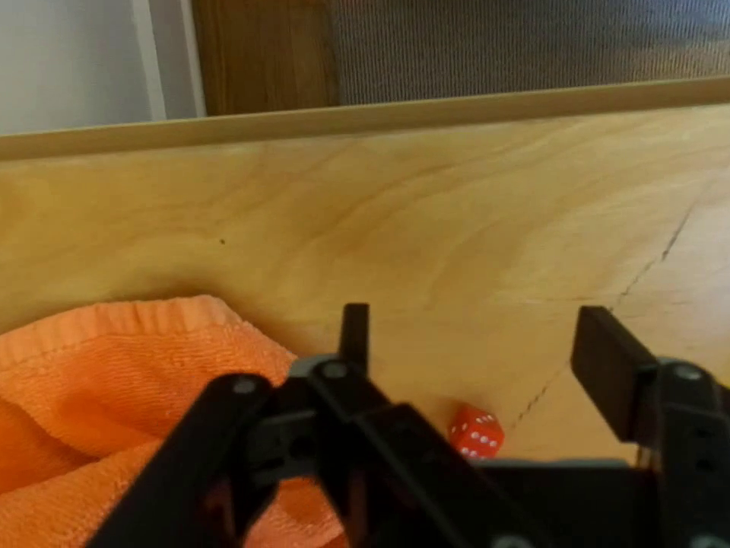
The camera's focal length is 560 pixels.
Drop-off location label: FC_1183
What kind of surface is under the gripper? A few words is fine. light, wood-grained surface
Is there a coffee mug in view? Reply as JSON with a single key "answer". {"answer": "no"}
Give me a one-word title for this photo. Gripper
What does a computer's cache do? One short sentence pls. It keeps frequently used data close at hand so it can be accessed faster.
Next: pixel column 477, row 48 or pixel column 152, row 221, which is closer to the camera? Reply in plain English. Of pixel column 152, row 221 and pixel column 477, row 48, the one nearer the lens is pixel column 152, row 221.
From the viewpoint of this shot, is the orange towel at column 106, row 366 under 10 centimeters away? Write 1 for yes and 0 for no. 0
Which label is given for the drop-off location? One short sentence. The drop-off location label is FC_1183.
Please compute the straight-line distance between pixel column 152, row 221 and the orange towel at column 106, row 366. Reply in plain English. Measured point to point, pixel column 152, row 221 and the orange towel at column 106, row 366 are 5.5 centimeters apart.
